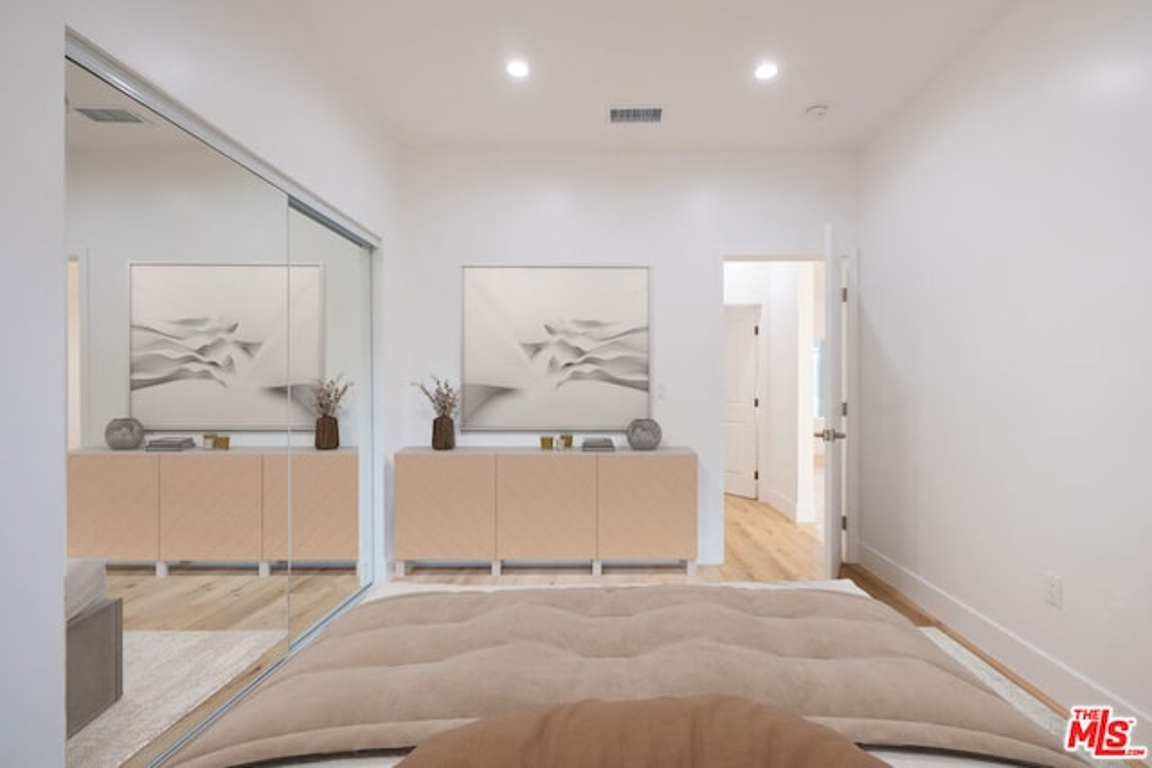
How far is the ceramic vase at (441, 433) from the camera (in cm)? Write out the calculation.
Edges: (443, 415), (443, 451)
True size ≈ 24.0 cm
Size in the image = 451 - 415 = 36 px
Focal length ≈ 560 px
Distance from the camera = focal length * true size / size in the image = 560 * 24.0 / 36 = 373.3 cm
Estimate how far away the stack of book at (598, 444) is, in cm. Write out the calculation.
Edges: (581, 444), (614, 444)
True size ≈ 22.1 cm
Size in the image = 614 - 581 = 33 px
Distance from the camera = focal length * true size / size in the image = 560 * 22.1 / 33 = 375.0 cm
